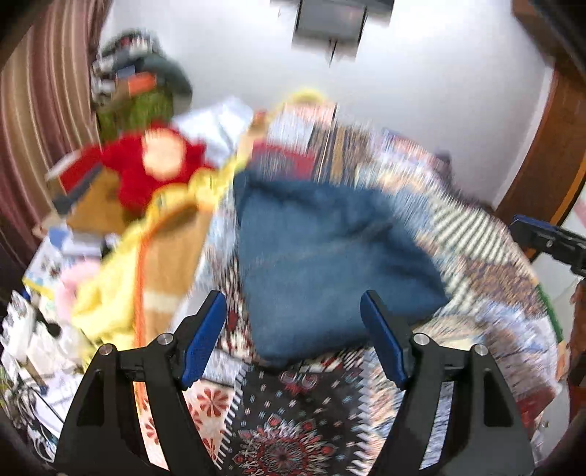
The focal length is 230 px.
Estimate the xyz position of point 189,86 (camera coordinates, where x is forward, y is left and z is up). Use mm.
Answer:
(1239, 753, 1082)

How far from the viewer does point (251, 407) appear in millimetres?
185

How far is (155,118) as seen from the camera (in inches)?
45.29

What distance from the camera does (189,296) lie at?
25.9cm

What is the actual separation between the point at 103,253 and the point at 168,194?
219 millimetres

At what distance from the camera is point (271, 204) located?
321mm

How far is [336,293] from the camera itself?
217 millimetres

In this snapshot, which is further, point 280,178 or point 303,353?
point 280,178

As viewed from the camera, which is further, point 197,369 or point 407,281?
point 407,281

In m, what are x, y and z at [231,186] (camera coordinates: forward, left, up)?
(0.395, 0.114, 0.090)

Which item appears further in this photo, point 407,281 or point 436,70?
point 436,70

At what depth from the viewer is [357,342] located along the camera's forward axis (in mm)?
215

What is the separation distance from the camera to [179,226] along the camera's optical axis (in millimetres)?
277

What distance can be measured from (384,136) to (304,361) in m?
0.783

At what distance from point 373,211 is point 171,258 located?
26.4 centimetres

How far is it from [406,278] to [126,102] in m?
1.567

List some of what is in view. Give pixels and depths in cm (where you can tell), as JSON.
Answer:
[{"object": "yellow cloth", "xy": [99, 304]}, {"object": "red plush toy", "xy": [147, 168], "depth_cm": 40.9}, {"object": "denim garment", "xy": [322, 264], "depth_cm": 25.1}]

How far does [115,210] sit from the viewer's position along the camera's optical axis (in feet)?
1.361
